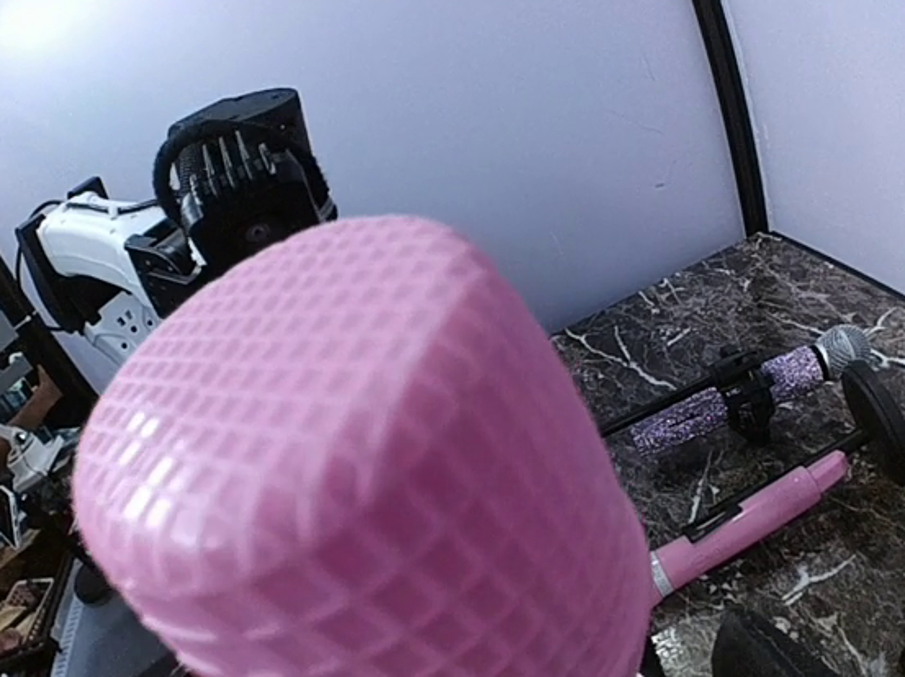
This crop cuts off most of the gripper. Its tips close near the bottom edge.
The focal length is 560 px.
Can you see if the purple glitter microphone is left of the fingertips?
No
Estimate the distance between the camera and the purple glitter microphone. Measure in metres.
0.433
